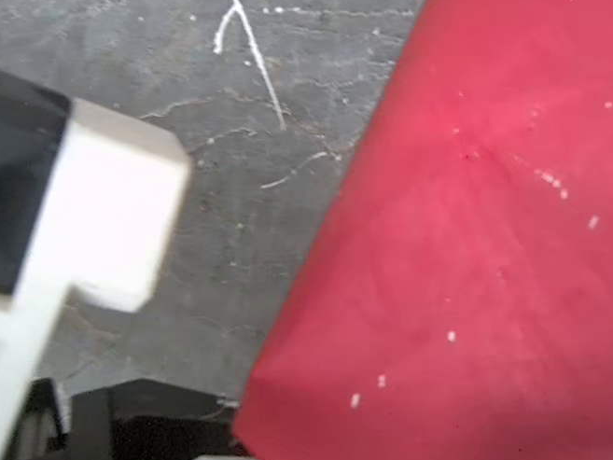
Please report the distance between the lens and pixel <54, 72>. Report lengths in inches.
14.5 inches
Does pixel <466, 96> lie farther from the camera than pixel <336, 62>? (Y/N)
N
I need to know which of pixel <157, 196> and pixel <205, 425> is farther from the camera.
Pixel <205, 425>
Estimate the camera's range to pixel <562, 151>. Report lengths in inches.
4.4 inches
Tell me the distance between the camera and pixel <452, 411>. Report lengths in inches.
4.6 inches
What distance is there between pixel <466, 96> and pixel <54, 72>? Report lengths in inches.
11.6 inches
Compute the norm of the vector from pixel <562, 151> to pixel <205, 425>. Report lengths in inches.
4.5 inches
